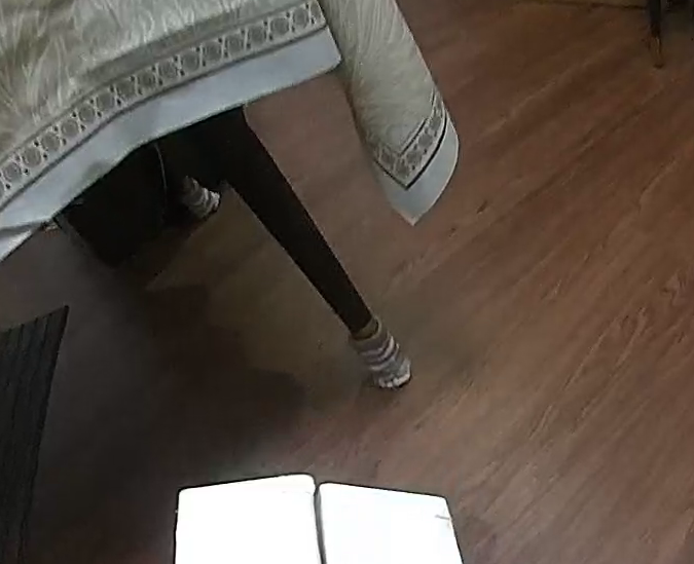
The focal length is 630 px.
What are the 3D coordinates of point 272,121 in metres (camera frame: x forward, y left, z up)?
(1.293, 0.151, 0.341)

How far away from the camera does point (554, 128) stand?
3.411 ft

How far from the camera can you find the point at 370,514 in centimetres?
10.3

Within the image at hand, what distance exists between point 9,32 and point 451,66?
1.117 metres

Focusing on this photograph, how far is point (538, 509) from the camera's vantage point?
59.0cm

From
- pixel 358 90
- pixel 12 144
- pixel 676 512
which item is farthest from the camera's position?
pixel 676 512

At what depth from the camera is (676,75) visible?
110.5 centimetres

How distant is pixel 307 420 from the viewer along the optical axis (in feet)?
2.437

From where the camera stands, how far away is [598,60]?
1193 mm

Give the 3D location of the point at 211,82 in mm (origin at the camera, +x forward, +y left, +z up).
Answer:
(365, 80, 124)

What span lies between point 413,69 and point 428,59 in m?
0.990

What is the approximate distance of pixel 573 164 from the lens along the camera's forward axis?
96.0 cm

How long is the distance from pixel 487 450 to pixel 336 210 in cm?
49.7

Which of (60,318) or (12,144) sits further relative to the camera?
(60,318)

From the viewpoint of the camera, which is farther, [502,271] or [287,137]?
[287,137]

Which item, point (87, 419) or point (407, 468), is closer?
point (407, 468)

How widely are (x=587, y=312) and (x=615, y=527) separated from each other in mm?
284

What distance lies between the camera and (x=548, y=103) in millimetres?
1102

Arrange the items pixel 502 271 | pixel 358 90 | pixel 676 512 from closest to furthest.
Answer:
pixel 358 90
pixel 676 512
pixel 502 271

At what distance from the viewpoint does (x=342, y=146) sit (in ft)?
3.781

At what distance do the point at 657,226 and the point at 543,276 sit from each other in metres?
0.200

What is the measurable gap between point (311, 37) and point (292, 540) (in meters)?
0.333

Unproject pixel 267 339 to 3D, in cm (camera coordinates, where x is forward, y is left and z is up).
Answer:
(85.3, 10.7, -7.7)
